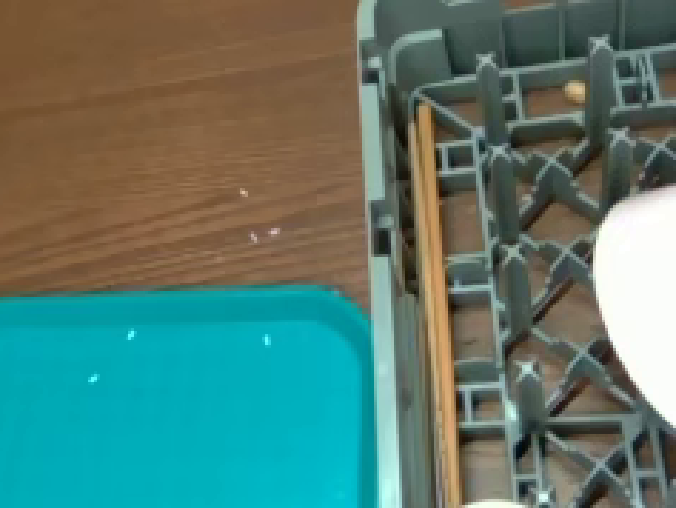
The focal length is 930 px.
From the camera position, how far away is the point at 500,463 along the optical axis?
0.457 m

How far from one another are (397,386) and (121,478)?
19.1 cm

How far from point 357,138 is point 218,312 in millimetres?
138

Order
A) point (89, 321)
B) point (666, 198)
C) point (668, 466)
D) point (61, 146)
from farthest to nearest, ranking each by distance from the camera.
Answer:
point (61, 146) → point (89, 321) → point (668, 466) → point (666, 198)

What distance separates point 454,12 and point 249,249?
178mm

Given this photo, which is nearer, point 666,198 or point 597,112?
point 666,198

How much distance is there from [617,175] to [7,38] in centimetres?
45.7

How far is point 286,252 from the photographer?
545mm

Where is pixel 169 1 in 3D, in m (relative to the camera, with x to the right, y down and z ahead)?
(-0.124, -0.185, 0.660)

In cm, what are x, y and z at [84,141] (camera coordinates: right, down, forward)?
(-17.5, -7.8, 61.9)

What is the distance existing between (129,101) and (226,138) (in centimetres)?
8.5

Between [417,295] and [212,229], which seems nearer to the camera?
[417,295]

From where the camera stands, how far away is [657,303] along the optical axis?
375 millimetres

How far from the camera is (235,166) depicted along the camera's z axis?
0.581m

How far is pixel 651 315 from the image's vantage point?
1.229 ft

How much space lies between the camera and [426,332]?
458 mm

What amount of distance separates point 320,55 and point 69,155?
183mm

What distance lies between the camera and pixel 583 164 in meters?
0.523

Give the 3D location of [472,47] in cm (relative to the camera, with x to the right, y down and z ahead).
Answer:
(7.2, -11.4, 51.7)

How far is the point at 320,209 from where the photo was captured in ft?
1.815

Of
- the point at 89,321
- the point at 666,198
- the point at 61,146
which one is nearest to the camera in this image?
the point at 666,198

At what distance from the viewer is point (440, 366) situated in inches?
17.74

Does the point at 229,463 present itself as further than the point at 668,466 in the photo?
Yes
